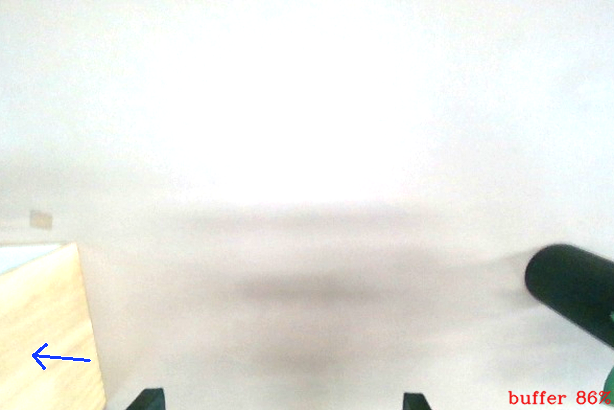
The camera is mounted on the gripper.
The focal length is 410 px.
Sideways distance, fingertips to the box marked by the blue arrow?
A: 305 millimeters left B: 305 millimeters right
A: 305 millimeters left

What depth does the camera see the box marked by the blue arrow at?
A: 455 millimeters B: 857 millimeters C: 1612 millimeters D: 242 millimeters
A: 455 millimeters

